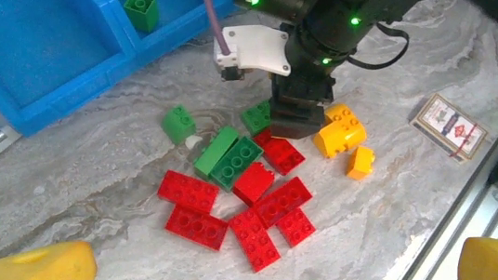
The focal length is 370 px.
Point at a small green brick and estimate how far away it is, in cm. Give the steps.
Location: (178, 126)
Endpoints: (169, 112), (186, 137)
Size in the image = sqrt((186 - 169)^2 + (137 - 112)^2) = 30 px
Actual size ≈ 3.7 cm
Distance = focal length * actual size / size in the image = 370 * 3.7 / 30 = 45.6 cm
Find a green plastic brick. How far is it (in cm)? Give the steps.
Location: (229, 169)
Endpoints: (217, 183), (253, 142)
Size in the image = sqrt((253 - 217)^2 + (183 - 142)^2) = 55 px
Actual size ≈ 6.8 cm
Distance = focal length * actual size / size in the image = 370 * 6.8 / 55 = 45.7 cm
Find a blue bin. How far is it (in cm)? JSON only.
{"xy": [53, 39], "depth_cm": 49.2}
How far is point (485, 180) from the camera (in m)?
0.491
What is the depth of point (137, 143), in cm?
44.8
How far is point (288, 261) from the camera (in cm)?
41.2
